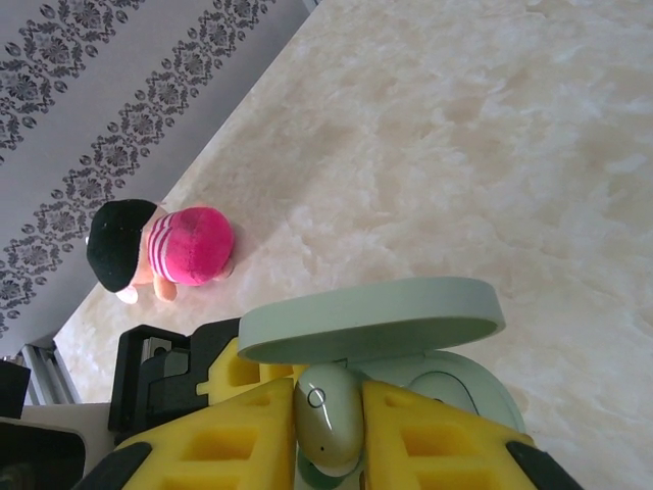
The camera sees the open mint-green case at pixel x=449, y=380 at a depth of 9.5 centimeters.
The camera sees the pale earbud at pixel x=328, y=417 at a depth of 8.3 centimeters.
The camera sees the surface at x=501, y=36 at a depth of 42.4 centimeters.
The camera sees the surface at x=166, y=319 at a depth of 47.1 centimeters.
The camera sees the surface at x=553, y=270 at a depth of 29.5 centimeters.
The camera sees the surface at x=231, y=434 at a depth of 7.1 centimeters.
